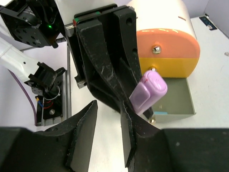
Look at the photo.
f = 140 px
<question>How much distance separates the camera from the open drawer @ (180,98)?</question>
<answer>16.4 inches</answer>
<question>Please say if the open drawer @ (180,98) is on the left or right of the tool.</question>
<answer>right</answer>
